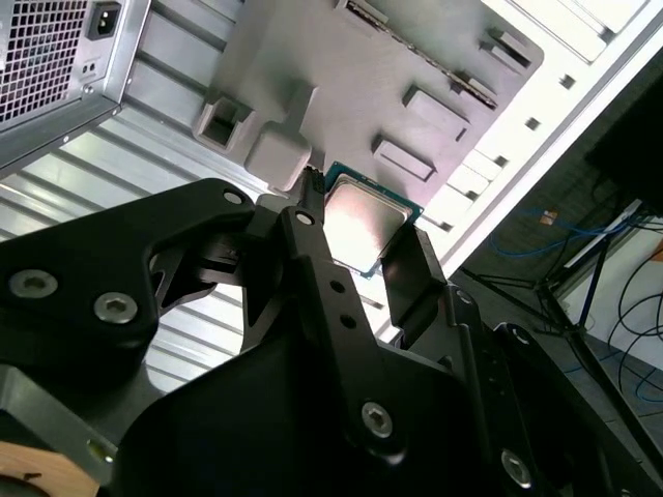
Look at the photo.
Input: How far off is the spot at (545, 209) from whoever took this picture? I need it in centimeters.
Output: Roughly 133.5 cm.
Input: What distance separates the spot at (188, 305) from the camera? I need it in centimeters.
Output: Roughly 46.9 cm.
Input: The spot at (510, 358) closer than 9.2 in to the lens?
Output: Yep.
